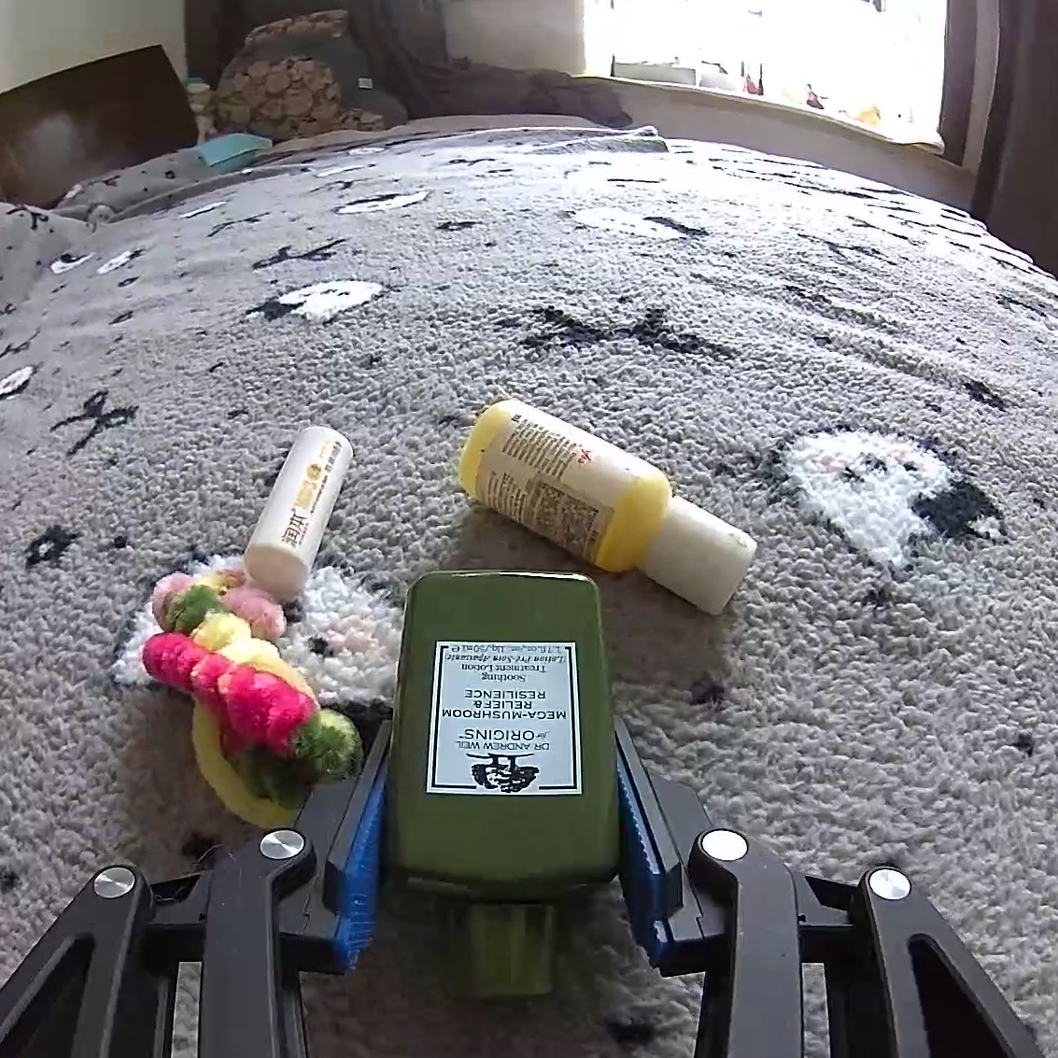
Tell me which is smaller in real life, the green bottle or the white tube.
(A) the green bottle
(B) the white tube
(B)
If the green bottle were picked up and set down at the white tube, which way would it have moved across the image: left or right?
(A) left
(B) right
(A)
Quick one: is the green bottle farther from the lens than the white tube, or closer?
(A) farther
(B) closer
(B)
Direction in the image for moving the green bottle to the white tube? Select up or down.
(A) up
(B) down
(A)
